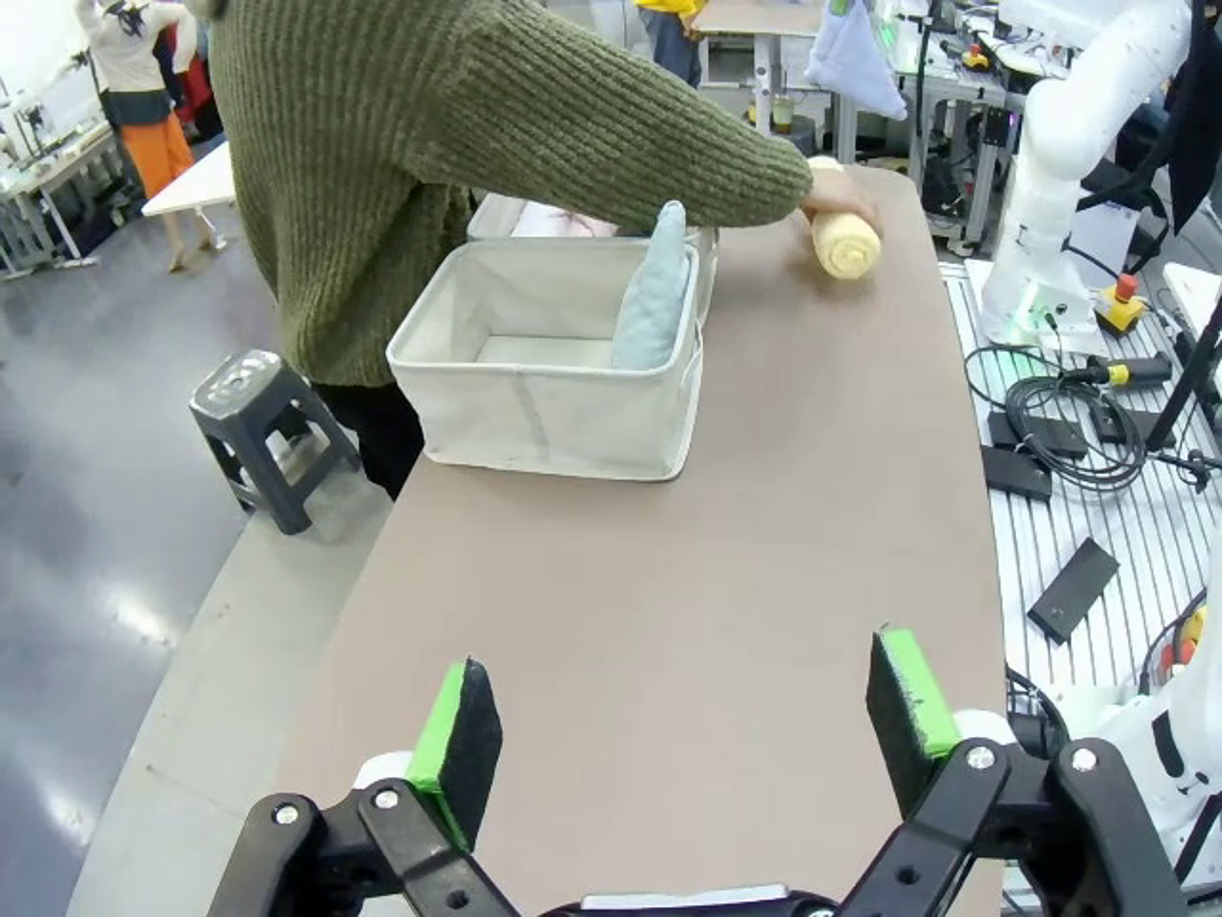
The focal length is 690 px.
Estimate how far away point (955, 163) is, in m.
2.533
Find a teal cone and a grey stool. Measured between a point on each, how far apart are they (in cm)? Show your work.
Teal cone: pixel (653, 291), depth ≈ 64.5 cm
Grey stool: pixel (266, 428), depth ≈ 167.7 cm
Offset in the image plane ≈ 94.6 cm
Depth offset = 167.7 - 64.5 = 103.2 cm
Total distance = sqrt(offset in the image plane^2 + depth offset^2) = sqrt(94.6^2 + 103.2^2) = 140.0 cm
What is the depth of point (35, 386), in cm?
264.7
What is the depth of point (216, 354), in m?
2.524
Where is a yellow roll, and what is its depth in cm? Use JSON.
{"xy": [848, 243], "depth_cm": 79.4}
